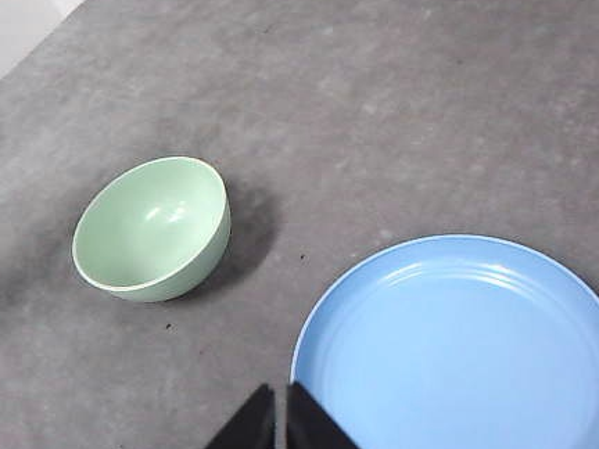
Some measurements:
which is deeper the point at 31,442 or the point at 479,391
Between the point at 31,442 and the point at 479,391, the more distant from the lens is the point at 31,442.

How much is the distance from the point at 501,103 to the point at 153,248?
A string stretched from the point at 501,103 to the point at 153,248 would measure 32.4 cm.

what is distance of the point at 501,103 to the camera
Relative to the camera, the point at 501,103 sits at a depth of 53.7 cm.

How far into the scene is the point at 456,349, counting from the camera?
Seen from the camera, the point at 456,349 lies at a depth of 41.0 cm.

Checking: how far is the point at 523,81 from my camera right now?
The camera depth at the point at 523,81 is 54.4 cm.

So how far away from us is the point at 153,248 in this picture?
From the lens, the point at 153,248 is about 55.4 cm away.

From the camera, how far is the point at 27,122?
From the viewpoint of this photo, the point at 27,122 is 73.9 cm away.

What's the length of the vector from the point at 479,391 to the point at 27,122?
The point at 27,122 lies at a distance from the point at 479,391 of about 60.1 cm.

